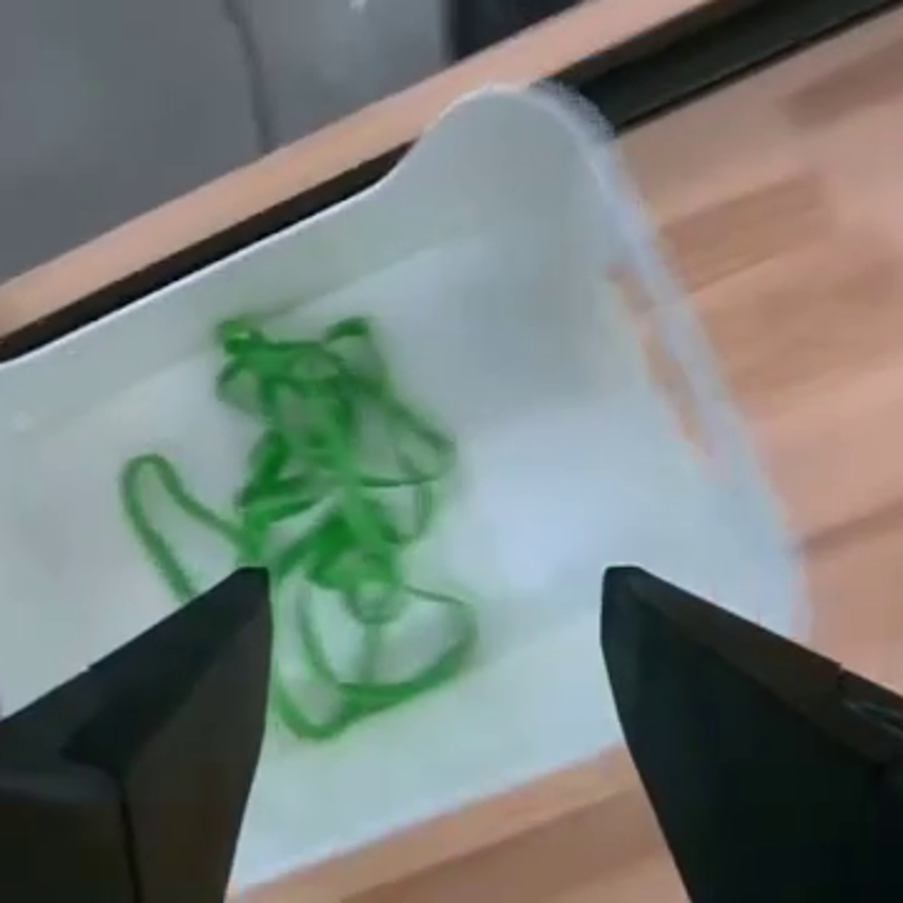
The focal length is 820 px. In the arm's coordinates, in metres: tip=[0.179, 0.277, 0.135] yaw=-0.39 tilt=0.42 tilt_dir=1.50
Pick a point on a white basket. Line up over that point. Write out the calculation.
White basket: pixel (490, 249)
Where the gripper would land: (466, 546)
Offset right in the image ≈ 0.008 m
Offset up in the image ≈ 0.091 m
Image right, in the arm's axes = (cos(yaw), sin(yaw)) = (cos(-0.39), sin(-0.39)) = (0.925, -0.380)
Image up, in the arm's axes = (-sin(yaw), cos(yaw)) = (0.380, 0.925)
Move = offset right × image right + offset up × image up = 0.008 × (0.925, -0.380) + 0.091 × (0.380, 0.925) = (0.042, 0.081) m
Goal = tip + move = (0.179, 0.277) + (0.042, 0.081) = (0.221, 0.358) m
Distance to move = √(0.042² + 0.081²) = 0.091 m
Lined up to begin with (within 0.02 m)? 0.091 ≥ 0.02, so no
